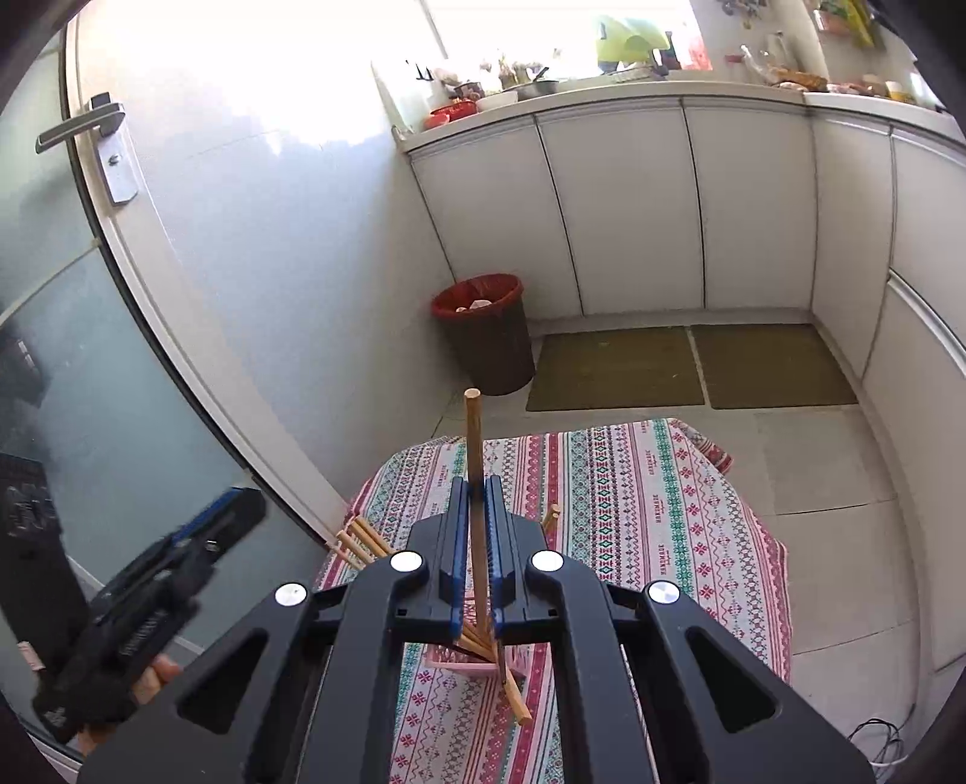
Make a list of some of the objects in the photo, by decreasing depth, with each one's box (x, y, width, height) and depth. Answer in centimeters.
brown floor mat: [526, 327, 178, 84], 101.7 cm
brown trash bin: [432, 273, 103, 123], 95.4 cm
metal pot: [510, 80, 49, 21], 95.2 cm
red bowl: [430, 100, 47, 21], 91.7 cm
brown floor mat: [691, 324, 166, 85], 86.5 cm
patterned tablecloth: [350, 419, 441, 365], 43.1 cm
pink plastic basket: [423, 645, 110, 33], 27.2 cm

